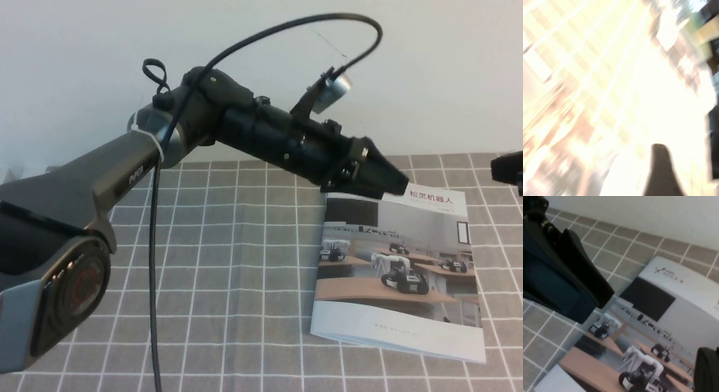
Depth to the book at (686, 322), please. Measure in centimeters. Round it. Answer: 38 cm
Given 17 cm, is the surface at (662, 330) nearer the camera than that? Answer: no
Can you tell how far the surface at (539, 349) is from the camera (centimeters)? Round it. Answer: 40 cm
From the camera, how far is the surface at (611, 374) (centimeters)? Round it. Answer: 35 cm
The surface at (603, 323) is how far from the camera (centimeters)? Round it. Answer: 39 cm
